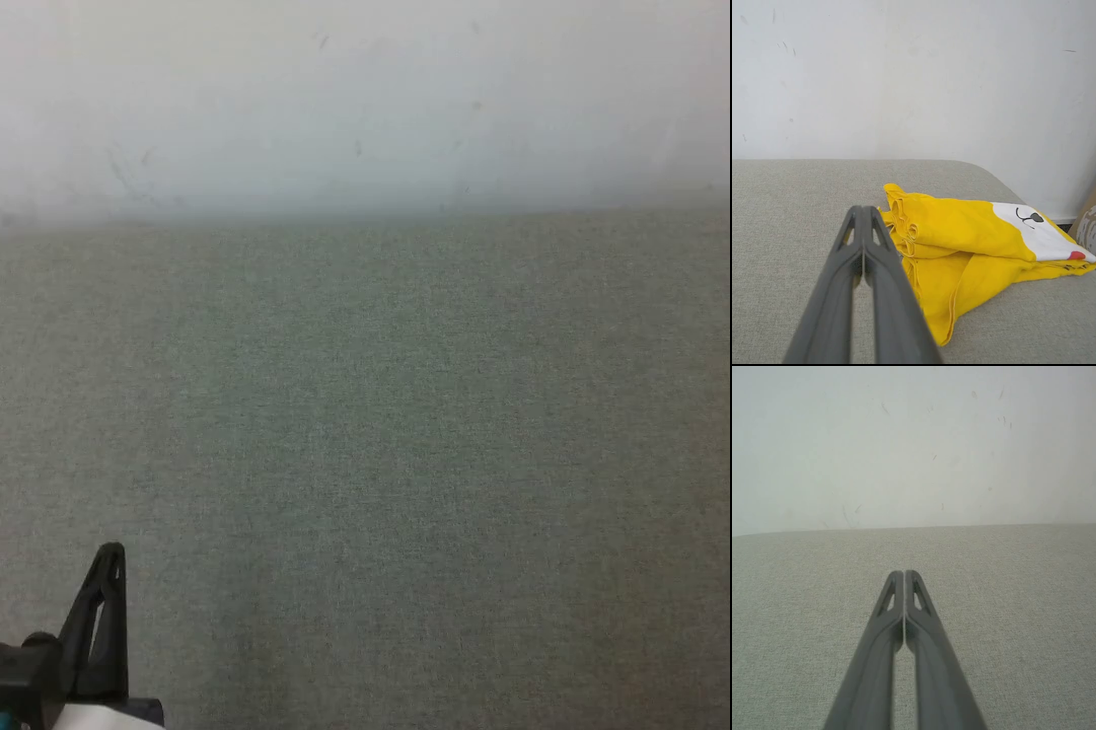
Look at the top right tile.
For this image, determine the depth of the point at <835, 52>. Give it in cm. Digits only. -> 52.7
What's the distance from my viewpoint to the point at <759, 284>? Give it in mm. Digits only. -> 217
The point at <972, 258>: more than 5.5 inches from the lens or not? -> Yes.
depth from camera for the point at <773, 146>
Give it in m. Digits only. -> 0.596
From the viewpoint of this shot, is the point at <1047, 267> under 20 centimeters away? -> No.
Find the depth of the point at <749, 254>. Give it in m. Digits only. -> 0.240
